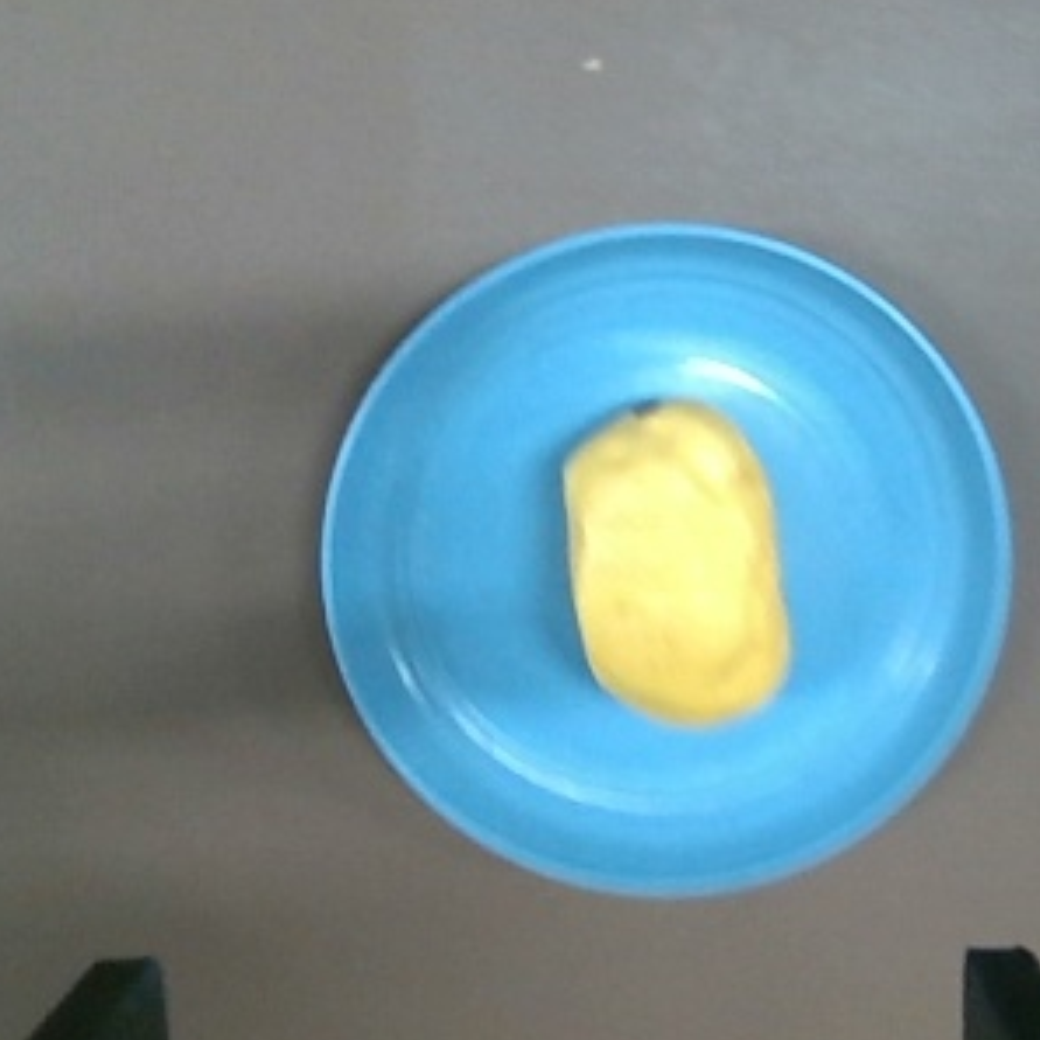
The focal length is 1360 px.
[request] Relative to the potato, tell me if the plate at column 446, row 516 is right or left in the image.
[reply] left
[request] Does the potato have a width above 100 mm? Yes or no?
[reply] no
